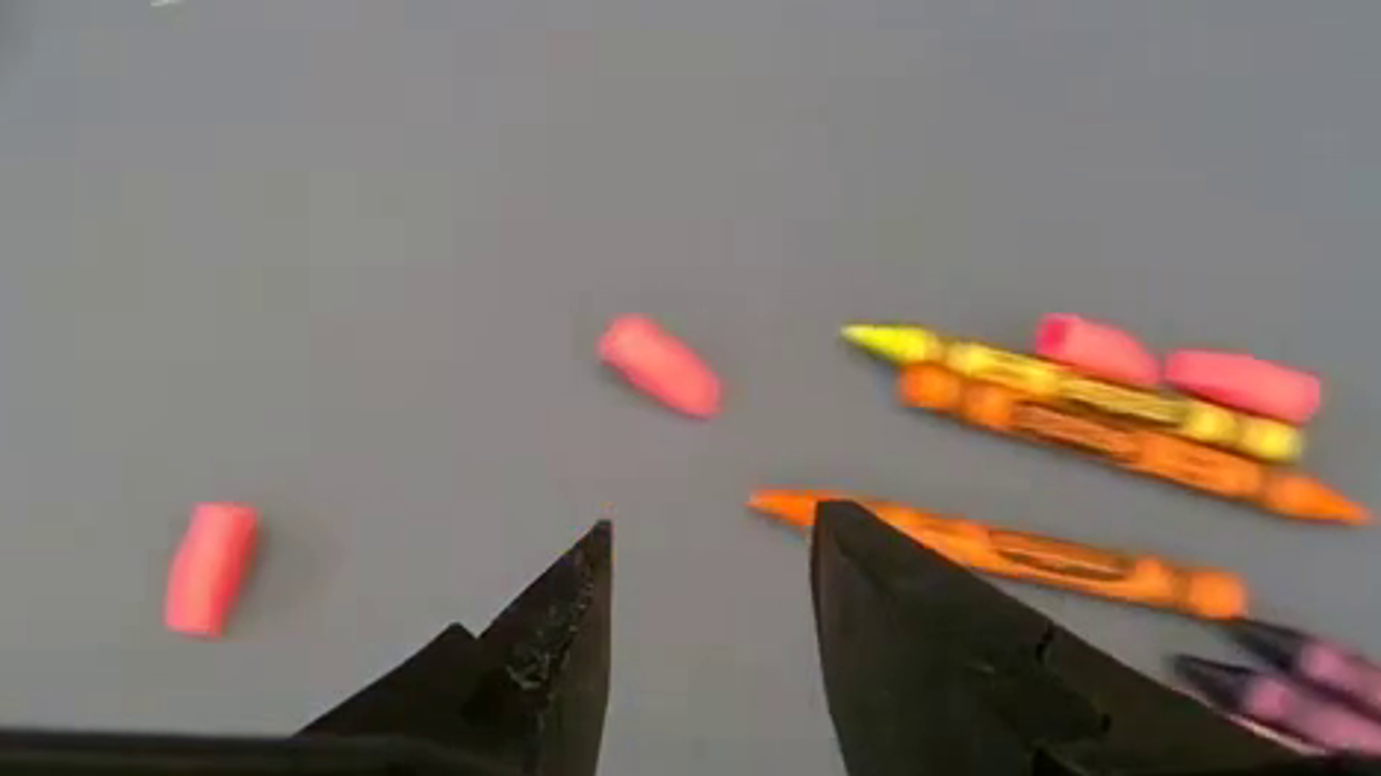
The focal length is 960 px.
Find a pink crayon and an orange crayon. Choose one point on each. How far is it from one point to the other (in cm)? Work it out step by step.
Pink crayon: pixel (1096, 346), depth ≈ 20.0 cm
Orange crayon: pixel (995, 405), depth ≈ 19.6 cm
Difference in the image plane ≈ 2.6 cm
Depth difference = 20.0 - 19.6 = 0.4 cm
Total distance = √(difference in the image plane² + depth difference²) = √(2.6² + 0.4²) = 2.6 cm
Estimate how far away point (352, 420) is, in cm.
20.5
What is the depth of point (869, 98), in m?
0.24
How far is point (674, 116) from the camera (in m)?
0.24
